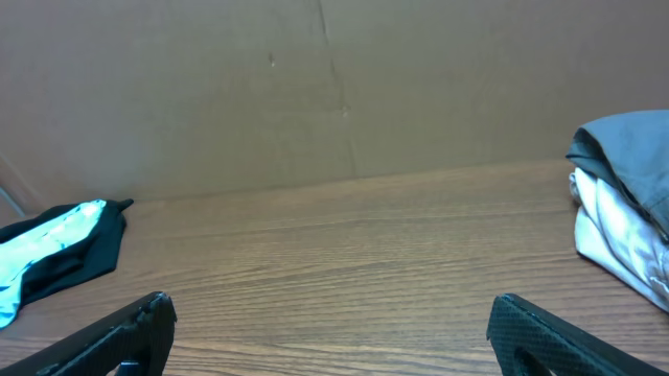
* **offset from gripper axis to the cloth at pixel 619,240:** right by 262 millimeters / down by 102 millimeters
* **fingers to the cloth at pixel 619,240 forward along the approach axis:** 189 millimeters
